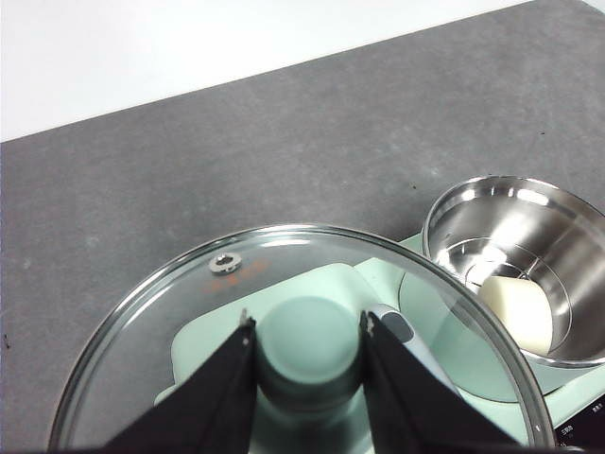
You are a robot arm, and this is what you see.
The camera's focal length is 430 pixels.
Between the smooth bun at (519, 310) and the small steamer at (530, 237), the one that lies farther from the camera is the small steamer.
